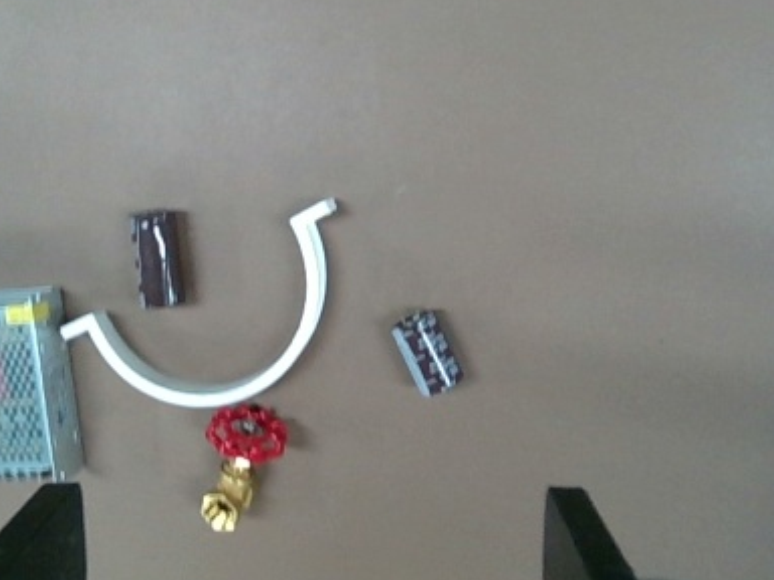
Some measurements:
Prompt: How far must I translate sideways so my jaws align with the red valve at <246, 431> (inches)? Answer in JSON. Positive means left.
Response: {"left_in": 2.5}

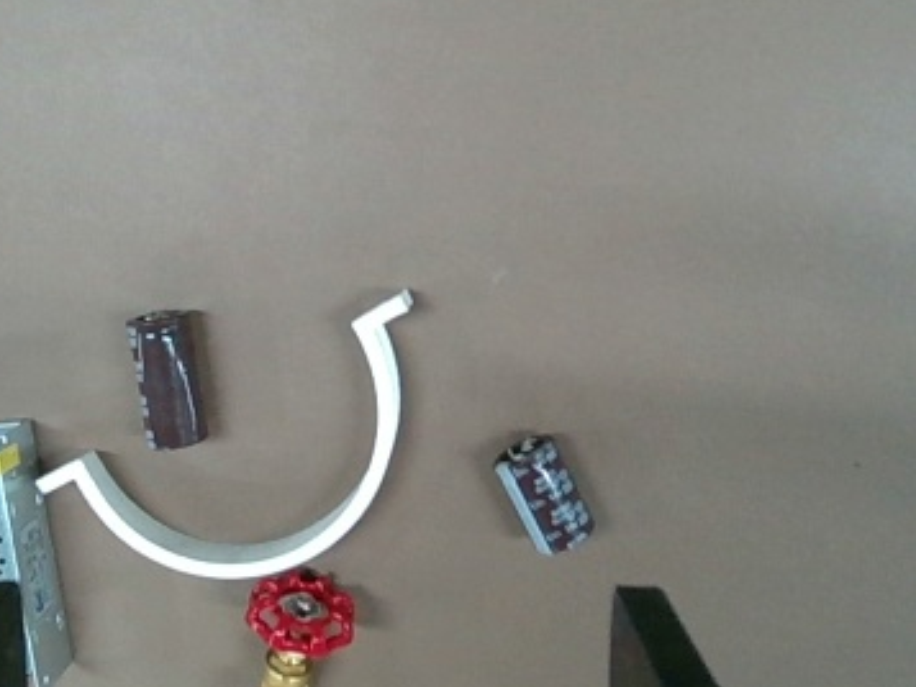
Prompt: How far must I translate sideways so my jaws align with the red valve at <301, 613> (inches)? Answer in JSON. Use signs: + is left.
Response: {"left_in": 1.0}

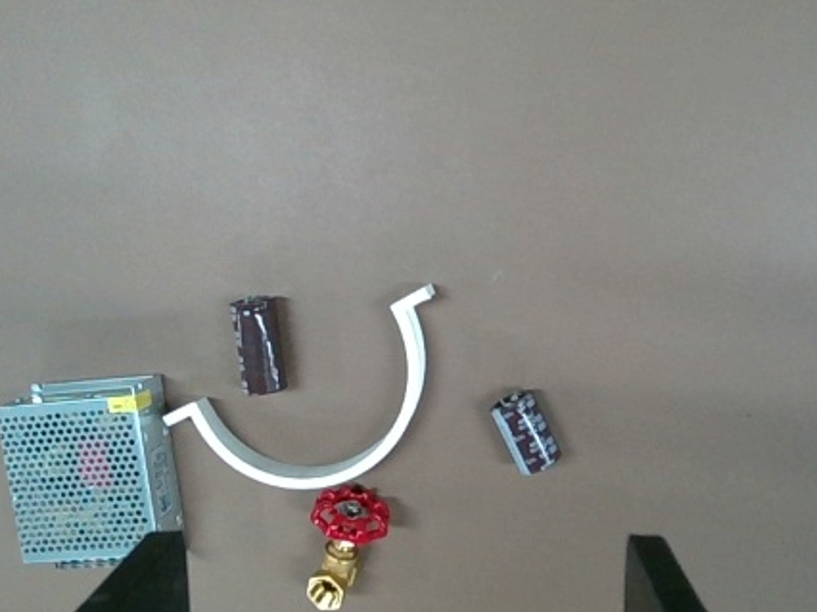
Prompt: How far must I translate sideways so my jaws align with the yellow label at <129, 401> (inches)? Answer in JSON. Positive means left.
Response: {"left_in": 7.8}

